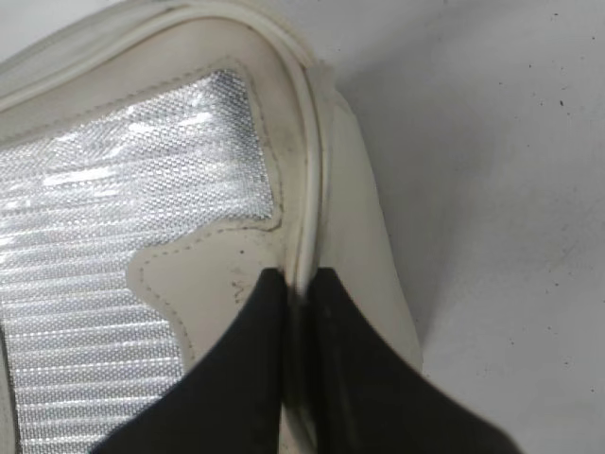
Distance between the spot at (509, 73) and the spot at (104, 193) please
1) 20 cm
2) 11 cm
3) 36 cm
1) 20 cm
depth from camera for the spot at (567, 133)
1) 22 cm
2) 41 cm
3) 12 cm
1) 22 cm
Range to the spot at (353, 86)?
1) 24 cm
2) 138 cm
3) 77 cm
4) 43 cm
1) 24 cm
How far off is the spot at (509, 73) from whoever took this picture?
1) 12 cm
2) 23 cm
2) 23 cm
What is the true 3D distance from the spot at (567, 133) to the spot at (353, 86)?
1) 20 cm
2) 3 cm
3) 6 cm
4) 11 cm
4) 11 cm
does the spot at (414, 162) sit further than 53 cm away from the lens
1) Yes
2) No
2) No
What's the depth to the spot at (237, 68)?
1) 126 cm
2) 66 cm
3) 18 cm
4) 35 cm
3) 18 cm
